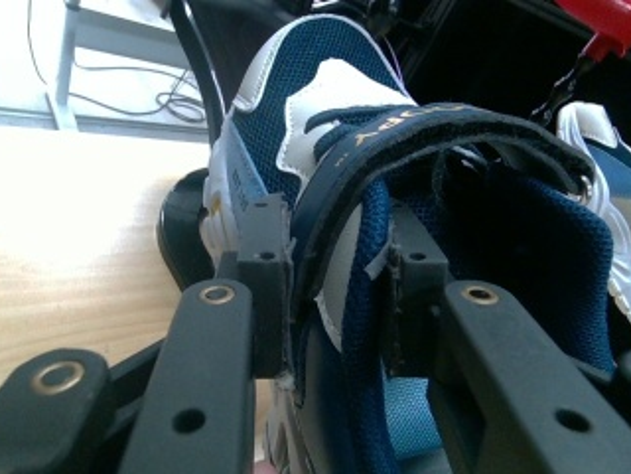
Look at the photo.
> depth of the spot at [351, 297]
8.9 cm
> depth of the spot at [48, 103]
159.7 cm
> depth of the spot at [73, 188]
39.6 cm
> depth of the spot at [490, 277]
14.2 cm
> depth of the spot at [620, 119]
116.2 cm
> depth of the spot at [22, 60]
165.2 cm
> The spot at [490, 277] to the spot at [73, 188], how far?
38.8 cm
